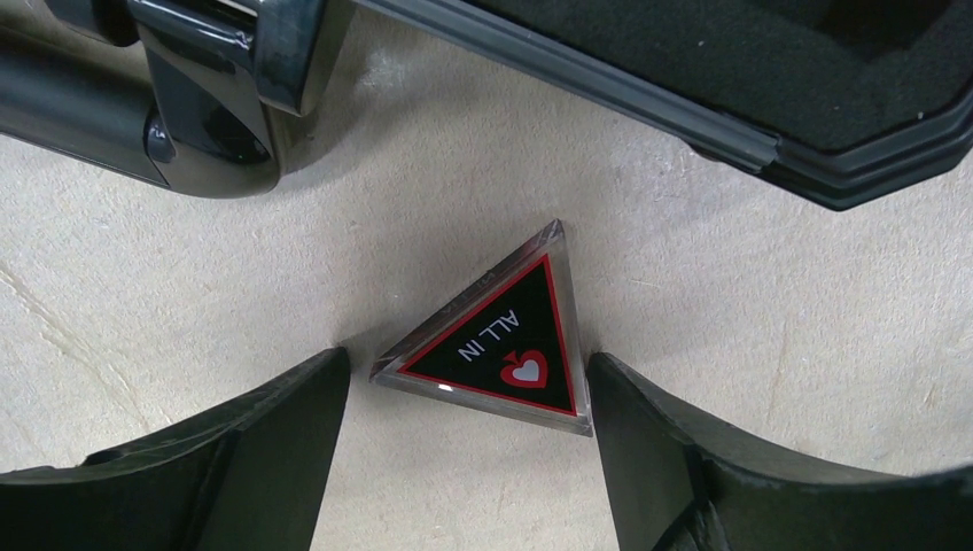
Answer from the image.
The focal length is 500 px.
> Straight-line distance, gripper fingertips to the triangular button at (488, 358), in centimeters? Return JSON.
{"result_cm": 0.8}
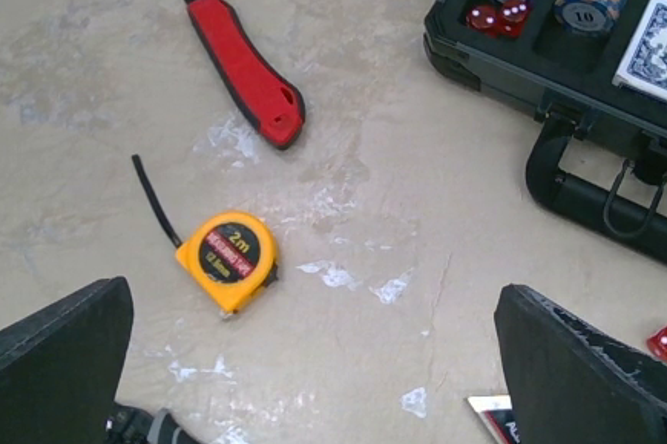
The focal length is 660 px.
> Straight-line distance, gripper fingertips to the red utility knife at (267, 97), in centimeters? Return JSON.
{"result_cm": 32.2}
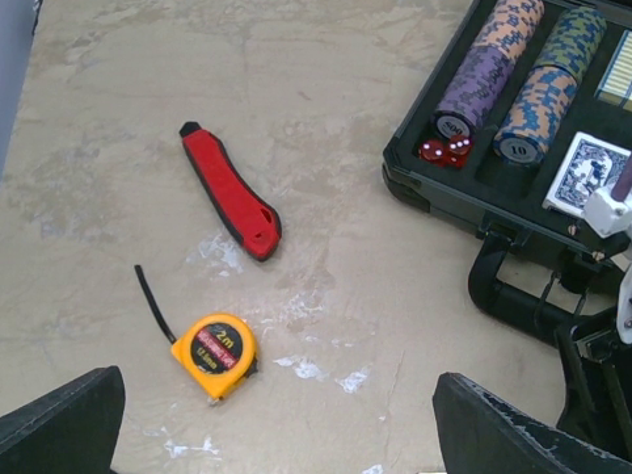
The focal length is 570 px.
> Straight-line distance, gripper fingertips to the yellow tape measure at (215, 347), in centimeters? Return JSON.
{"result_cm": 28.6}
